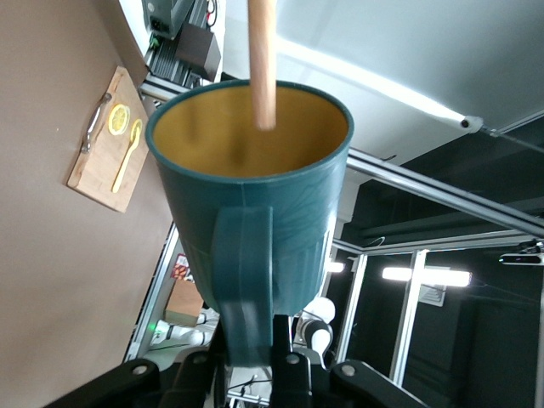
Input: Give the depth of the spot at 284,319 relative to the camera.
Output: I'd estimate 15.3 centimetres.
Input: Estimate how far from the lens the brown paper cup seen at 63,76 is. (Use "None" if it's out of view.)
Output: None
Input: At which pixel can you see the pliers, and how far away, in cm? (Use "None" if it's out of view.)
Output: None
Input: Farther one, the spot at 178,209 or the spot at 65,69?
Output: The spot at 65,69, it's more distant.
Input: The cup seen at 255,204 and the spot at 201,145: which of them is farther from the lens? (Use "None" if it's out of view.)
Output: The spot at 201,145, it's more distant.
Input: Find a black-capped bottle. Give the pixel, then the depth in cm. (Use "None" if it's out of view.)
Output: None
